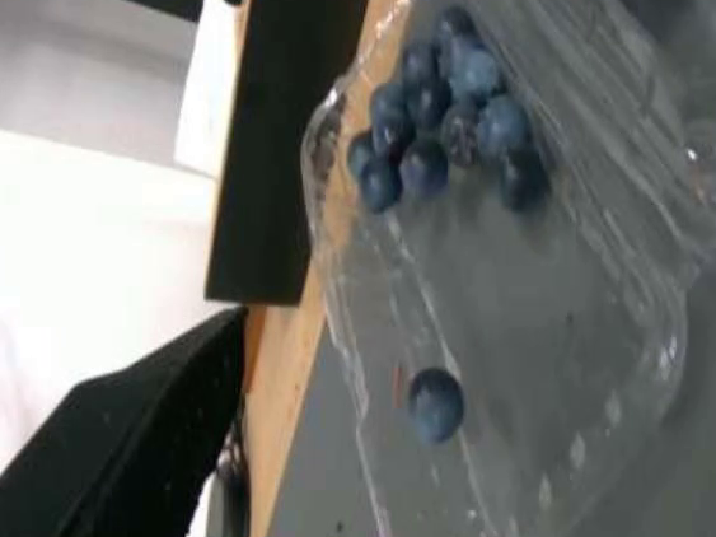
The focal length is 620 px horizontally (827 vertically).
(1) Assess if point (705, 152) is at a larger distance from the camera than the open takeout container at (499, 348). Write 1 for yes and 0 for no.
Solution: 0
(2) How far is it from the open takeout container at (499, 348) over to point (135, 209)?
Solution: 18.6 inches
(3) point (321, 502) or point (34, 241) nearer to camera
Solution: Point (321, 502)
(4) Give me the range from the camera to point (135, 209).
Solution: 24.6 inches
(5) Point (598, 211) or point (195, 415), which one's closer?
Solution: Point (195, 415)
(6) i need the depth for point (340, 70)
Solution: 18.0 inches
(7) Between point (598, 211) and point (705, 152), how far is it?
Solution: 1.6 inches
